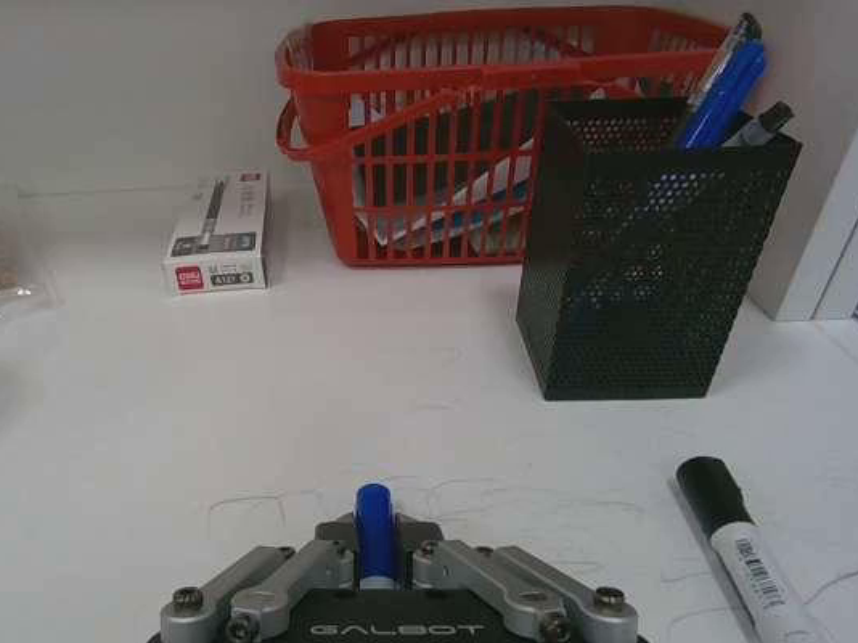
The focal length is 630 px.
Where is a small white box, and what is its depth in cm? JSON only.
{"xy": [220, 235], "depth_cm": 38.5}
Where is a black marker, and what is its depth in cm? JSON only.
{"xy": [775, 592], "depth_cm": 18.4}
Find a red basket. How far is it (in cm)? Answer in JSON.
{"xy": [433, 153], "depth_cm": 32.7}
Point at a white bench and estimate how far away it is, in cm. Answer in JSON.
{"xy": [79, 529], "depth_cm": 23.6}
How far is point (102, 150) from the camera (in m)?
0.505
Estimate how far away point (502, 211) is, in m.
0.357
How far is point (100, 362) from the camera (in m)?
0.323
